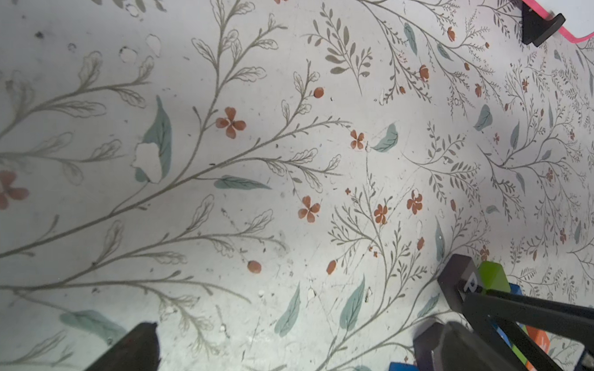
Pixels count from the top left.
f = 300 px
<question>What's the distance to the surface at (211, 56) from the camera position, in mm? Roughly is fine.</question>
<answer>146 millimeters</answer>
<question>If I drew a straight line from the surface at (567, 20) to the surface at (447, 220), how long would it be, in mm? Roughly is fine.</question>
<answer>265 millimeters</answer>
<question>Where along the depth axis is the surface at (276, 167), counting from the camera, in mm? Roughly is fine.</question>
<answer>163 millimeters</answer>
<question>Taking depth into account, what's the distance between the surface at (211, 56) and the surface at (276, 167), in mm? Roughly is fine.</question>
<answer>61 millimeters</answer>
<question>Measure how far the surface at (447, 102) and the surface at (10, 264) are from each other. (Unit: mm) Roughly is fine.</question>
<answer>279 millimeters</answer>
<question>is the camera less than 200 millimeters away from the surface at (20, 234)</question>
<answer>yes</answer>
